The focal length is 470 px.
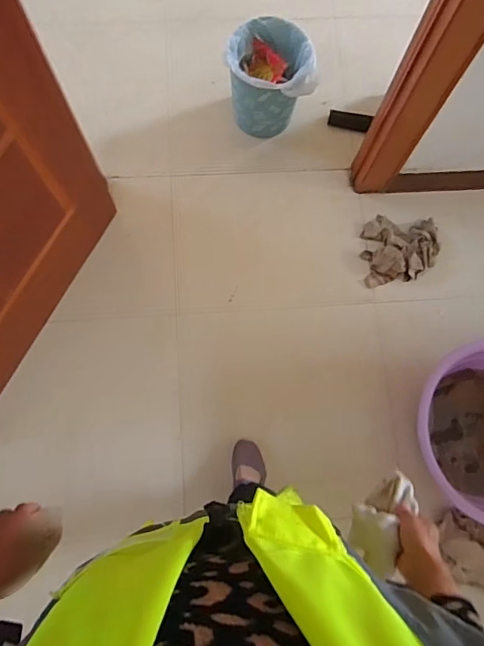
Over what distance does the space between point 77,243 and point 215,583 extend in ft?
3.86

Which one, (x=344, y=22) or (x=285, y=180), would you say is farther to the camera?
(x=344, y=22)

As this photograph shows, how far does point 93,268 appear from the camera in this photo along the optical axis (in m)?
1.41

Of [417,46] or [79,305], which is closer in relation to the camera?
[417,46]

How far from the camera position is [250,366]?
1.42m

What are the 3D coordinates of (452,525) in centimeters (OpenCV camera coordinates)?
(57.0, 54.6, 126.5)

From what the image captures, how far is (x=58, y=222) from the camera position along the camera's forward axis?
117.1 centimetres

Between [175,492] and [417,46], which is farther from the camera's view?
[175,492]

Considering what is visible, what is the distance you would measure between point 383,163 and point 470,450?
84.9cm

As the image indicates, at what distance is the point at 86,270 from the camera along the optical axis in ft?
4.63

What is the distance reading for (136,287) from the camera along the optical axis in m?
1.42

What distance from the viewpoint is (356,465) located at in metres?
1.36

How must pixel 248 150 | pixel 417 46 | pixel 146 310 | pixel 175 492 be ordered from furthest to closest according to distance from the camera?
pixel 248 150, pixel 146 310, pixel 175 492, pixel 417 46

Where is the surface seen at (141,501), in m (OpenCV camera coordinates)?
(-0.276, 0.489, 1.283)

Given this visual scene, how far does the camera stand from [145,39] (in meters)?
1.75

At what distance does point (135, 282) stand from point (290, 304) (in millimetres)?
479

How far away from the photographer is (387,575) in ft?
2.03

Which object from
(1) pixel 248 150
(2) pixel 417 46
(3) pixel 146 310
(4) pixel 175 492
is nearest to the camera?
(2) pixel 417 46

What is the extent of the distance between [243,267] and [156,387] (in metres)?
0.45

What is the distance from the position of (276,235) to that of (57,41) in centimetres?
108.5

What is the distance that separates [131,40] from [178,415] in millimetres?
1389

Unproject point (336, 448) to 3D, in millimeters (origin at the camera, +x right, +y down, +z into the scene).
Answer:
(280, 371, 1386)

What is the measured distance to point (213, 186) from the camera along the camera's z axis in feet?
4.82
